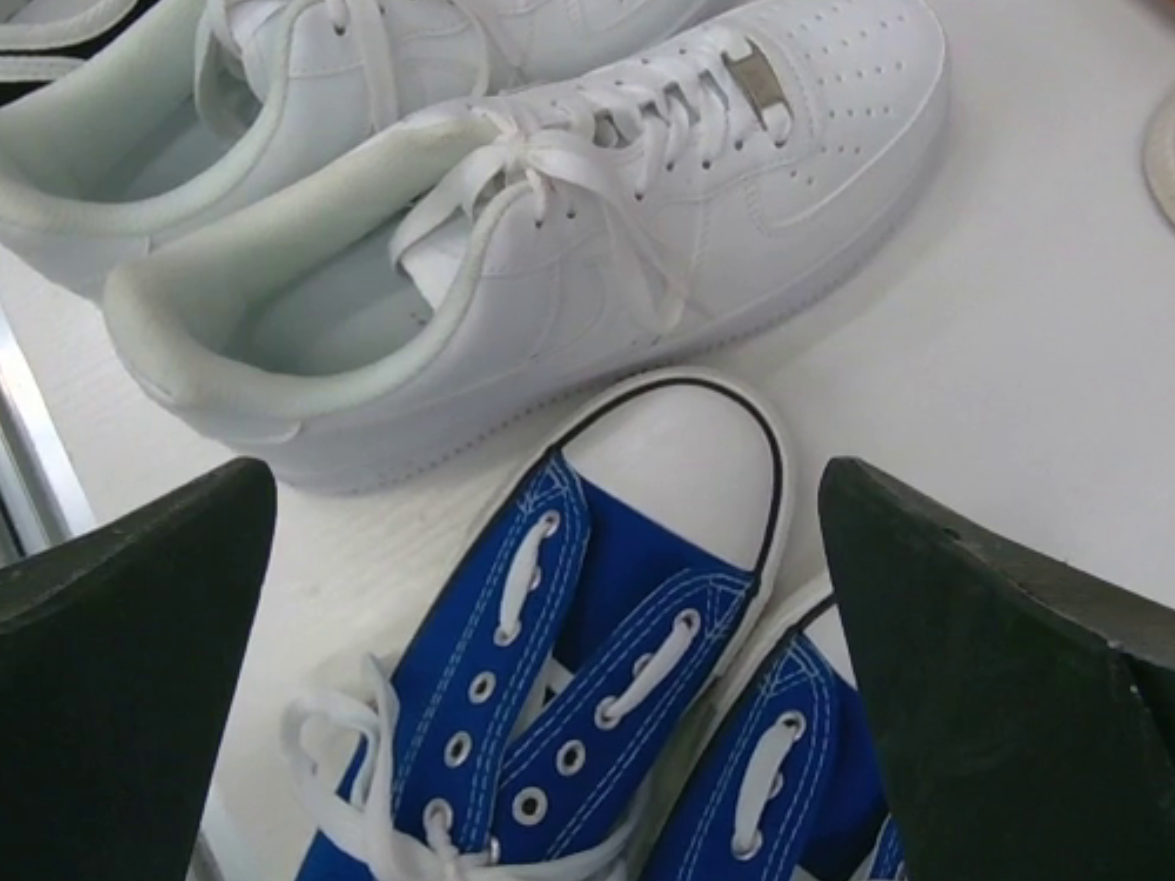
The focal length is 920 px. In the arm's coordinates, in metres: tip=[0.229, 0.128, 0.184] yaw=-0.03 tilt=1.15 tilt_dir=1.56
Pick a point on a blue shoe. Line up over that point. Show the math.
Blue shoe: at (779, 823)
Going straight down, the gripper lands at: (563, 550)
Error right in the picture ≈ 0.058 m
Error up in the picture ≈ -0.071 m
Picture right, in the arm's axes = (cos(yaw), sin(yaw)) = (cos(-0.03), sin(-0.03)) = (1.000, -0.030)
Picture up, in the arm's axes = (-sin(yaw), cos(yaw)) = (0.030, 1.000)
Move = error right × picture right + error up × picture up = 0.058 × (1.000, -0.030) + (-0.071) × (0.030, 1.000) = (0.056, -0.073) m
New position = tip + move = (0.229, 0.128) + (0.056, -0.073) = (0.285, 0.055) m
Distance to move = √(0.056² + (-0.073)²) = 0.092 m
Lined up already (within 0.02 m)? 0.092 ≥ 0.02, so no
